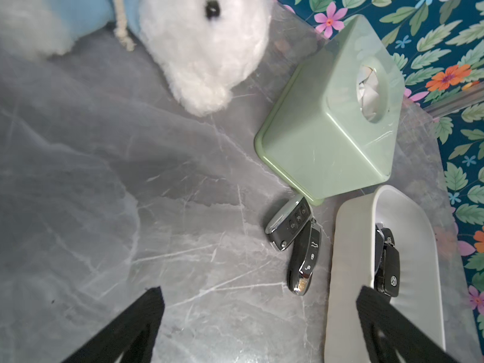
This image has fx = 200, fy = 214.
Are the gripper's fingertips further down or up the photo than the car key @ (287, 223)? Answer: down
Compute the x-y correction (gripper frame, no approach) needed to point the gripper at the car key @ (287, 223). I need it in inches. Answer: 1.0 inches to the right and 1.9 inches down
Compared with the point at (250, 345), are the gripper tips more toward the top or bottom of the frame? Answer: top
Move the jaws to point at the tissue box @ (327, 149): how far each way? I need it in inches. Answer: 2.4 inches to the right and 1.1 inches up
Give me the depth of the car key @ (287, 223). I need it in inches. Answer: 8.7 inches
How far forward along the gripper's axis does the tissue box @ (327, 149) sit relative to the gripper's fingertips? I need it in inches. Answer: 4.9 inches
